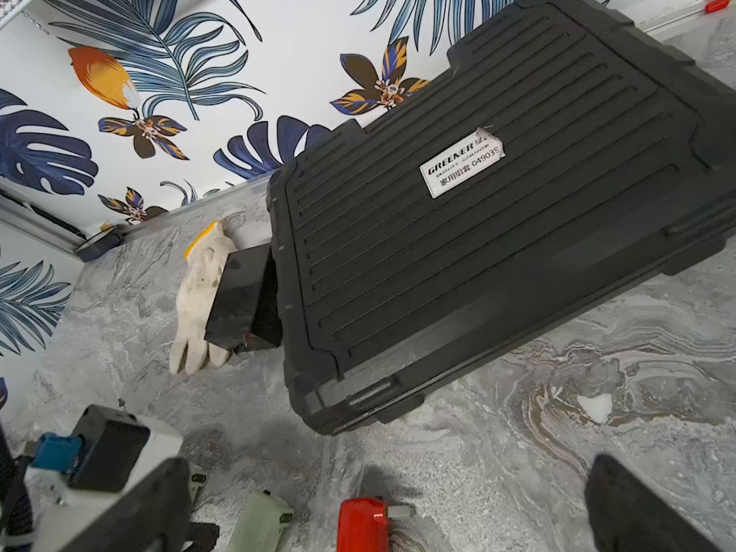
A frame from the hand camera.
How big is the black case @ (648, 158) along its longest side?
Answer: 35.5 centimeters.
